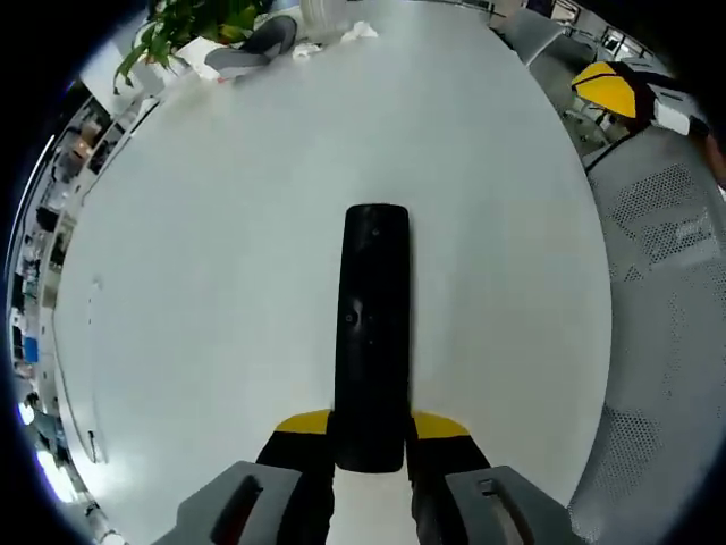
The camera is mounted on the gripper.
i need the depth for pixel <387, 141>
Estimated at 16 cm.
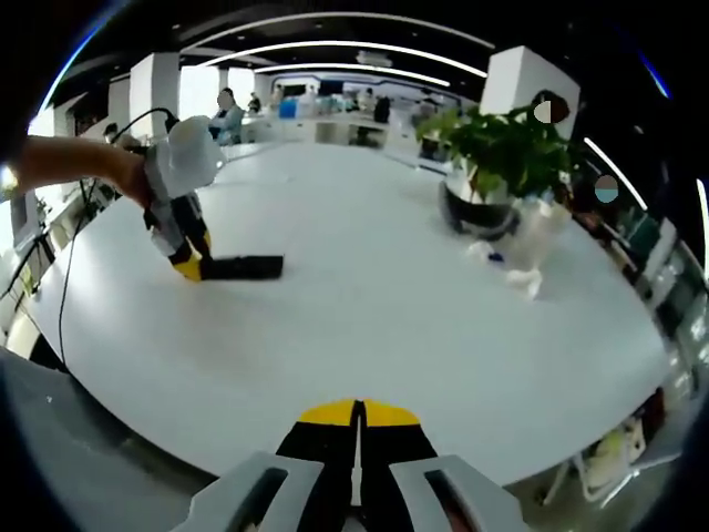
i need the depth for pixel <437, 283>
Estimated at 31 cm.
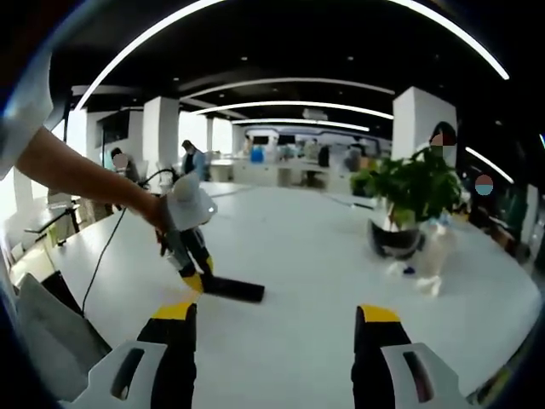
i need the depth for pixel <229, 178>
Estimated at 319 cm.
